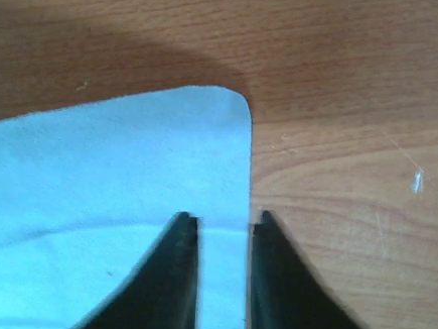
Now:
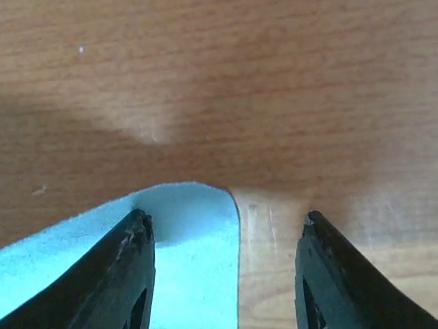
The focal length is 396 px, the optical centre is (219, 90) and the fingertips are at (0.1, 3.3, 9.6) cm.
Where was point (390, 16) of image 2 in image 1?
out of view
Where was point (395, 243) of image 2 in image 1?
[367, 120]
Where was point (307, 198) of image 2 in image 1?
[296, 82]
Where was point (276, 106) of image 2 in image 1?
[270, 4]
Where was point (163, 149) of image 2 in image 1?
[182, 44]
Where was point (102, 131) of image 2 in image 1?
[133, 32]
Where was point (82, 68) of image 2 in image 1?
out of view
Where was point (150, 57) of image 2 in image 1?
out of view
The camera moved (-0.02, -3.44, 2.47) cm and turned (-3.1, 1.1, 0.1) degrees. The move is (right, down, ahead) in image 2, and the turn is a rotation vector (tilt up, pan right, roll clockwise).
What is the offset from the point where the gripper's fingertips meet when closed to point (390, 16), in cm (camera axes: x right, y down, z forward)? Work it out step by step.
Match in image 1: out of view, so can't triangulate
Depth ≈ 8.0 cm
Right of the camera = (x - centre x) * depth / focal length = (390 - 219) * 8.0 / 396 = 3.5 cm
Down from the camera = (y - centre y) * depth / focal length = (16 - 90) * 8.0 / 396 = -1.5 cm
Offset = (right, down, depth) - fingertips = (3.5, -1.5, 8.0) - (0.1, 3.3, 9.6) = (3.4, -4.8, -1.6) cm
Between the fingers? no
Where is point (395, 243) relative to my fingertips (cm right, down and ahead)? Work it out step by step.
Match in image 1: (367, 120)
Lens distortion: small
With the camera's turn undone = (367, 120) rotated by (3.1, -1.1, -0.1) degrees = (358, 98)
Disparity in y = 98 - 243 = -145 px
Pixels from centre = 98 - 90 = 8 px
Depth = (focal length * move down - pixels from centre * move ahead) / disparity = (396 * (-3.44) - 8 * 2.47) / (-145) = (-1362.24 - 19.76) / (-145) = -1382 / (-145) = 9.5 cm
Right of the camera = (x - centre x) * depth / focal length = (395 - 219) * 9.5 / 396 = 4.2 cm
Down from the camera = (y - centre y) * depth / focal length = (243 - 90) * 9.5 / 396 = 3.7 cm
Offset = (right, down, depth) - fingertips = (4.2, 3.7, 9.5) - (0.1, 3.3, 9.6) = (4.1, 0.4, -0.1) cm
Between the fingers? maybe
